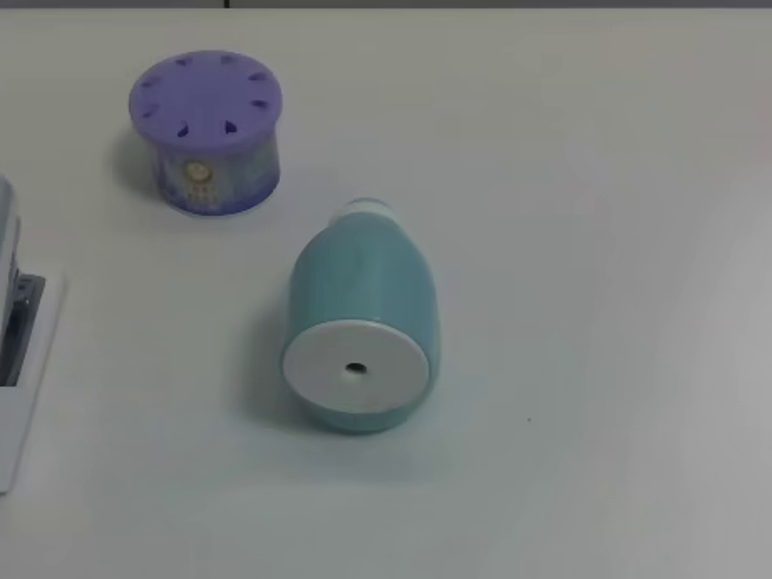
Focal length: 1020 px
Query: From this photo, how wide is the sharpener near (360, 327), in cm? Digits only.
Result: 6.2
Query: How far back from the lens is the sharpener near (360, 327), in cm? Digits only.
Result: 38.9
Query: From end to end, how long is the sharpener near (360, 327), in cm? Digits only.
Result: 10.1
